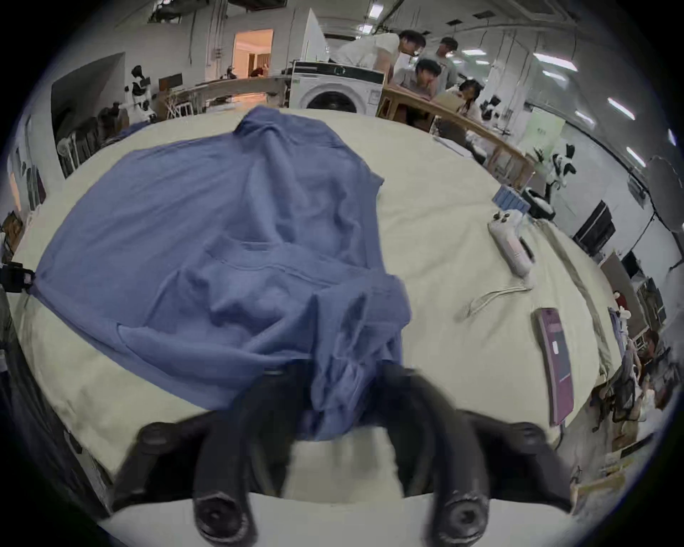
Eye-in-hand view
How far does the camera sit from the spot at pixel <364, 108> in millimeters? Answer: 1038
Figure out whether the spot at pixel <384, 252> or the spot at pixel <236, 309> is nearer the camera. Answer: spot at pixel <236, 309>
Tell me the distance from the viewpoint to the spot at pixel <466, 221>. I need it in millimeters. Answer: 273
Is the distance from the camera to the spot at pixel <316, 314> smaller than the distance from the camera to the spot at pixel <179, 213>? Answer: Yes.
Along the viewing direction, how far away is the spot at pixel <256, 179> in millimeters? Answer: 215
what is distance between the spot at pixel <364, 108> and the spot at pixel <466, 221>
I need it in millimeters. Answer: 1266
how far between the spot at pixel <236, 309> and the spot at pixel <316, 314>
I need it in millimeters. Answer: 47
